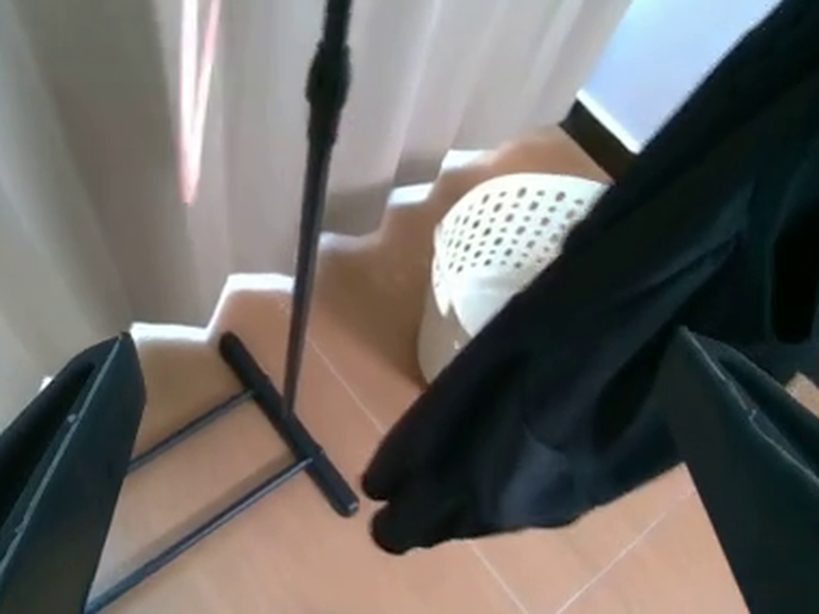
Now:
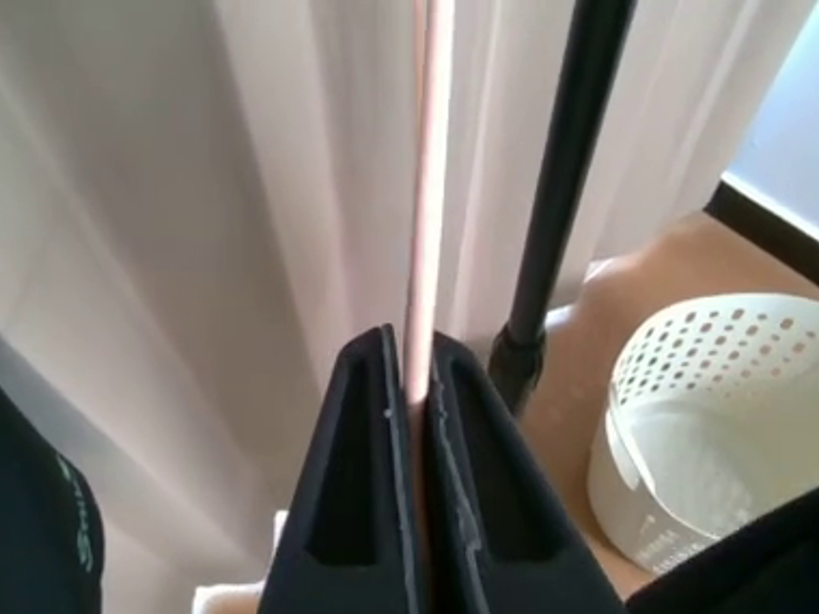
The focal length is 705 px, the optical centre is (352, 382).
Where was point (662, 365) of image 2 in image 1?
[495, 238]
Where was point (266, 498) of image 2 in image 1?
[123, 305]
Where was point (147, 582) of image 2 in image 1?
out of view
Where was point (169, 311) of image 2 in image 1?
[39, 55]
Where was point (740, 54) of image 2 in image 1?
out of view
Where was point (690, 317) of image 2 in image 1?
[521, 192]
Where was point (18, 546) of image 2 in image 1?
out of view
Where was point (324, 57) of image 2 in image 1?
out of view
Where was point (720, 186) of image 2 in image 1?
[576, 104]
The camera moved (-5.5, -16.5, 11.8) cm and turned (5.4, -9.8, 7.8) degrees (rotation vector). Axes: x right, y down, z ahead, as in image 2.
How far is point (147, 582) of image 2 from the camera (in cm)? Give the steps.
Same point in image 1: out of view, so can't triangulate
Estimated depth: about 98.7 cm
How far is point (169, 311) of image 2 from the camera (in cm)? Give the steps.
Same point in image 1: (39, 55)
Lens distortion: small
Without the rotation = (39, 55) rotated by (-5.4, 9.8, -7.8) degrees = (150, 182)
Shift in y = 182 - 311 = -129 px
Pixels from centre = 182 - 382 = -200 px
Depth = (focal length * move down - pixels from centre * move ahead) / shift = (705 * (-16.5) - (-200) * 11.8) / (-129) = (-11632.5 - (-2360)) / (-129) = -9272.5 / (-129) = 71.9 cm
